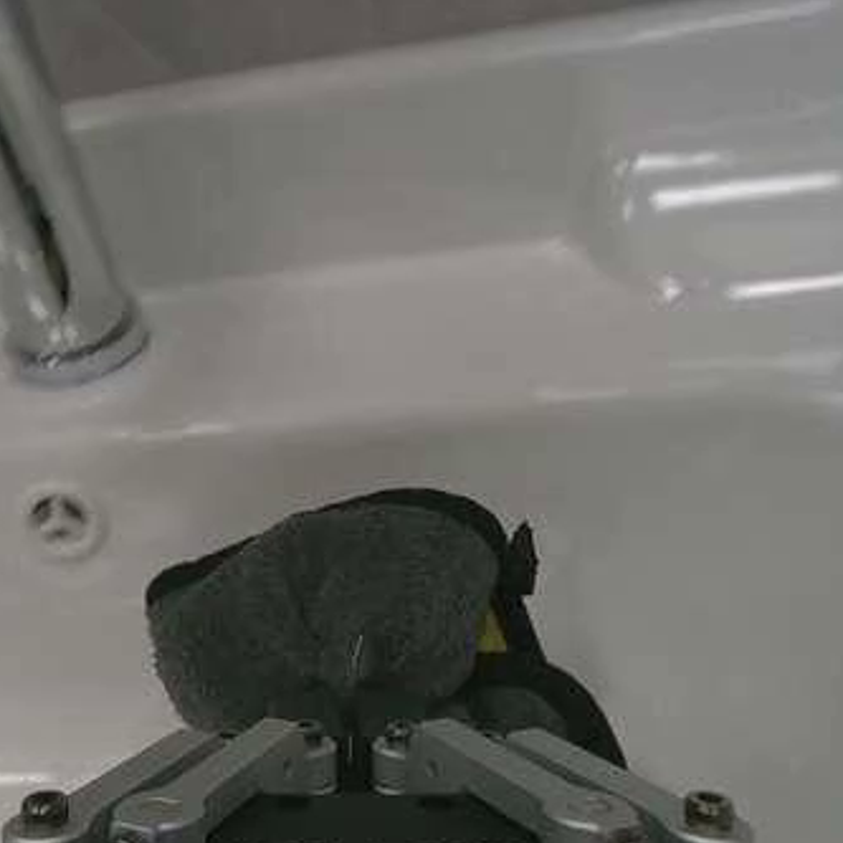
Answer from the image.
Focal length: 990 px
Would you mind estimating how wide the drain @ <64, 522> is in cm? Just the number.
2.8
